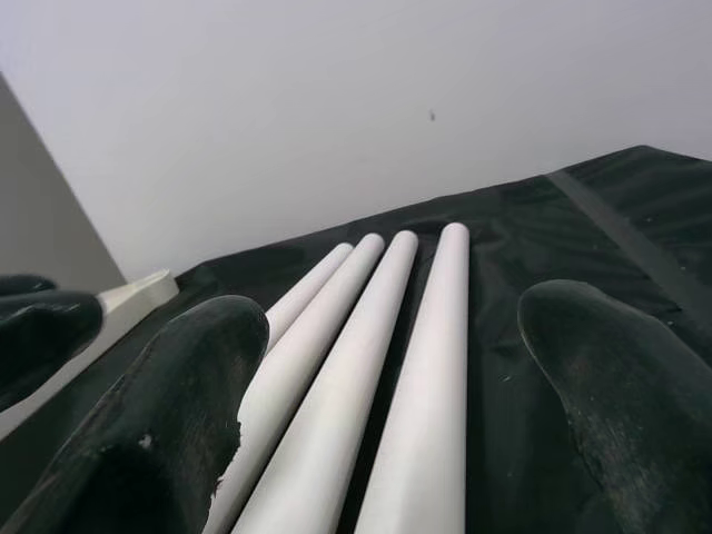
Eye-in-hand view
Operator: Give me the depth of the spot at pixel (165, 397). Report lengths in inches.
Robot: 2.4
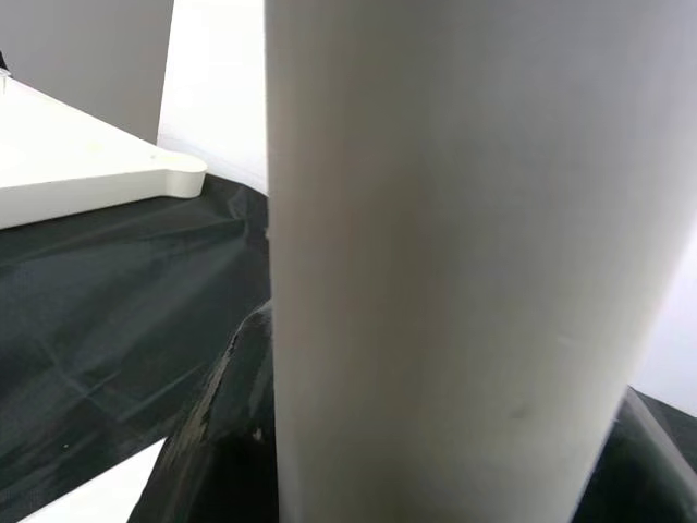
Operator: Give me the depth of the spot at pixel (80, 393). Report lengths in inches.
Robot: 8.7
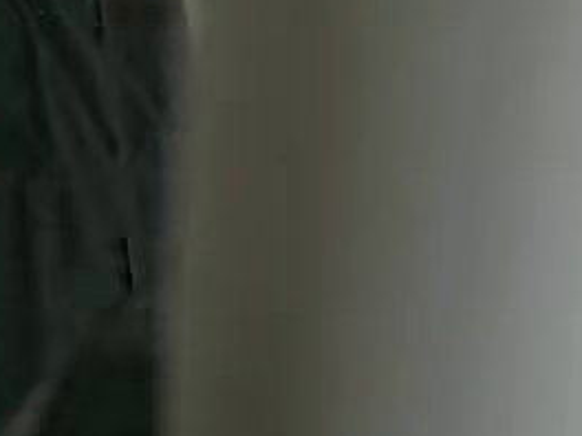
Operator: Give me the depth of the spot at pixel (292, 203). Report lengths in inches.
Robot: 2.3
